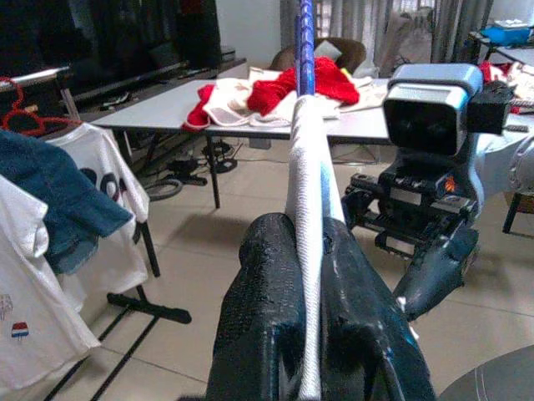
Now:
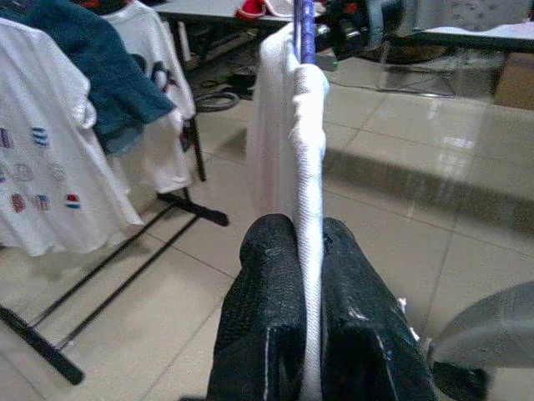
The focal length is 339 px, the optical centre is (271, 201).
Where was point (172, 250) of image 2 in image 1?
[133, 361]
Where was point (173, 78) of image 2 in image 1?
[125, 185]
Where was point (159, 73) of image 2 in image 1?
[110, 184]
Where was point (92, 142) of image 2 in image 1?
[44, 268]
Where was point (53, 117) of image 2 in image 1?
[0, 249]
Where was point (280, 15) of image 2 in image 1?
[225, 124]
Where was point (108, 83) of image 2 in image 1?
[59, 204]
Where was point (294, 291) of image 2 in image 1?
on the gripper
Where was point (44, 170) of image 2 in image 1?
out of view
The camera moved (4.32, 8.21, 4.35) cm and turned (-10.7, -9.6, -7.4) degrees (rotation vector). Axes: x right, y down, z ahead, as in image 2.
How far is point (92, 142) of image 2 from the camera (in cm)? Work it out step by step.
In image 1: (44, 268)
Lens distortion: small
Corrected for the turn = (44, 268) rotated by (10.7, 9.6, 7.4) degrees = (118, 178)
Disparity in y = 178 - 142 = 36 px
Pixels from centre = 178 - 201 = -23 px
Depth = (focal length * move down - pixels from centre * move ahead) / disparity = (339 * 8.21 - (-23) * 4.35) / 36 = (2783.19 - (-100.05)) / 36 = 2883.24 / 36 = 80.1 cm
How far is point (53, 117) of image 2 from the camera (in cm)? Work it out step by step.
In image 1: (0, 249)
Lens distortion: small
Corrected for the turn = (0, 249) rotated by (10.7, 9.6, 7.4) degrees = (83, 156)
Disparity in y = 156 - 117 = 39 px
Pixels from centre = 156 - 201 = -45 px
Depth = (focal length * move down - pixels from centre * move ahead) / disparity = (339 * 8.21 - (-45) * 4.35) / 39 = (2783.19 - (-195.75)) / 39 = 2978.94 / 39 = 76.4 cm
